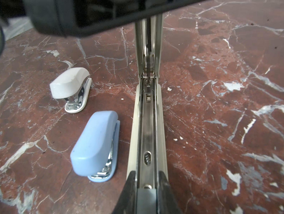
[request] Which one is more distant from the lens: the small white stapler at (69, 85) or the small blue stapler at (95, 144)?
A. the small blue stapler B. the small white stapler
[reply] B. the small white stapler
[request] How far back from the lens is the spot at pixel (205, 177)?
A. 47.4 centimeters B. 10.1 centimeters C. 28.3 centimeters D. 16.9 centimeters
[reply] B. 10.1 centimeters
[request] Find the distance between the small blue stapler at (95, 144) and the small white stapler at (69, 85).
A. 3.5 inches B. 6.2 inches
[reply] A. 3.5 inches
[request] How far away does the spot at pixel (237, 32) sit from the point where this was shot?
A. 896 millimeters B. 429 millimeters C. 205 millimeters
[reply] C. 205 millimeters
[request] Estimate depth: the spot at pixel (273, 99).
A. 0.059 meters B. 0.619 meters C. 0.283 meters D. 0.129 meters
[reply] D. 0.129 meters
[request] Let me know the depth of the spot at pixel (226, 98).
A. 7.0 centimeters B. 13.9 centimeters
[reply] B. 13.9 centimeters
